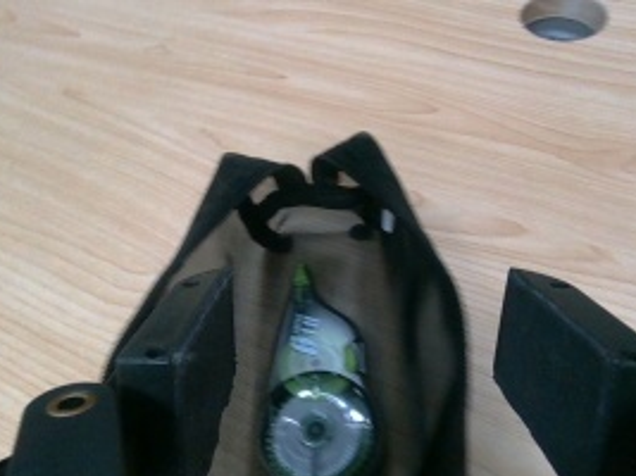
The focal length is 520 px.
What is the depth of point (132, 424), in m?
0.07
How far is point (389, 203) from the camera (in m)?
0.19
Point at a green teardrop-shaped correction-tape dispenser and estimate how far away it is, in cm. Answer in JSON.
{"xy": [322, 431], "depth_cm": 19.3}
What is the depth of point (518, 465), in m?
0.19
